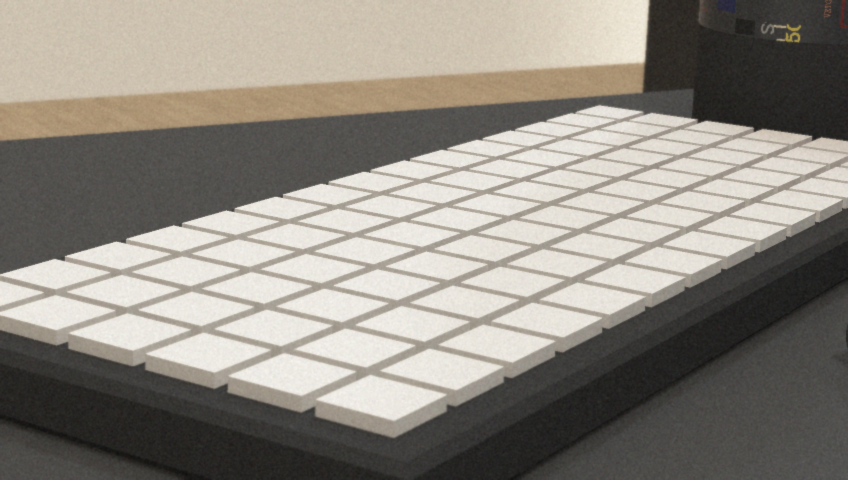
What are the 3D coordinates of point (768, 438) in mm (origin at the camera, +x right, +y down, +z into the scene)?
(65, 38, 335)

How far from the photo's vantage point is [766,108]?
579 millimetres

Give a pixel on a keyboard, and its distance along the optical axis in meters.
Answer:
[430,303], 0.354 meters

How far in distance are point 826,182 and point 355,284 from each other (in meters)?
0.167

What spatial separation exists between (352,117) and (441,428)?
0.346 m

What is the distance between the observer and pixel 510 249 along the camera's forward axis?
39.6cm

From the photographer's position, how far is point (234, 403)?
0.993 ft

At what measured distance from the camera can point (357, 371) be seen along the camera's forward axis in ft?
1.035

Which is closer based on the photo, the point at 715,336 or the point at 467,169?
the point at 715,336

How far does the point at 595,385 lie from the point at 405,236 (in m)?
0.088

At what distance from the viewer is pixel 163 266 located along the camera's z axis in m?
0.373

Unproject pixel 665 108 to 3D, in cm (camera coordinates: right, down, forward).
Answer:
(9.2, -5.0, 67.1)

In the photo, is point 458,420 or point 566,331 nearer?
point 458,420

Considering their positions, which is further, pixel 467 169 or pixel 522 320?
pixel 467 169

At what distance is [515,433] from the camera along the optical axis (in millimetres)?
305

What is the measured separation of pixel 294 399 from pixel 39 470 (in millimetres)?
47

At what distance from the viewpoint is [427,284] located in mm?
367

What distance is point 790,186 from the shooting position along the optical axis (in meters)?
0.476
